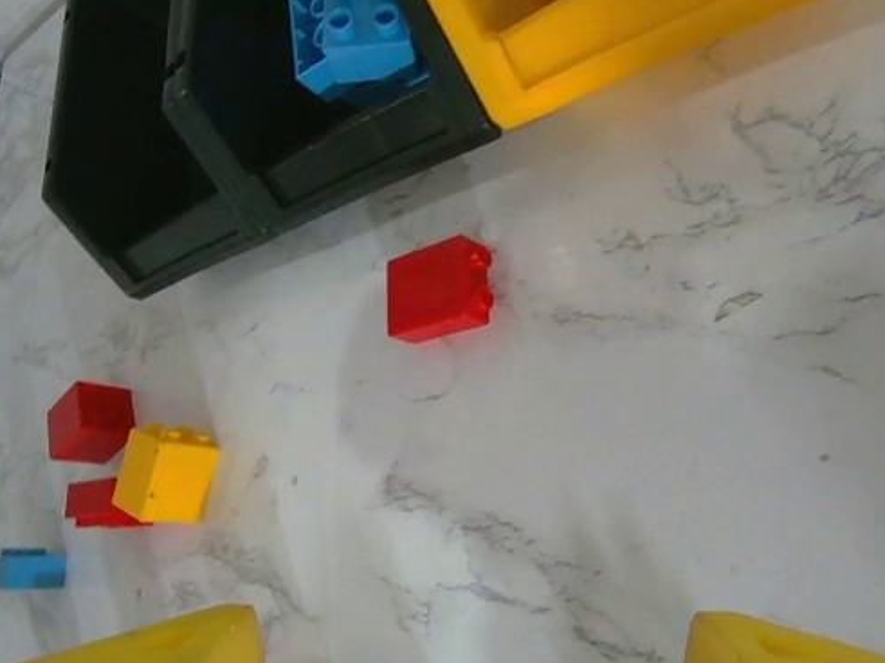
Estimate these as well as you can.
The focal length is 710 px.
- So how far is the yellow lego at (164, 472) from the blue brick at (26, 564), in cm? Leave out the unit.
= 15.7
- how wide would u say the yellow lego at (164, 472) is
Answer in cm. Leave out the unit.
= 4.3
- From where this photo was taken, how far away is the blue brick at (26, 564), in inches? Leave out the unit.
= 16.3
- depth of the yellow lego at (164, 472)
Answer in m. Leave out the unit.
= 0.334
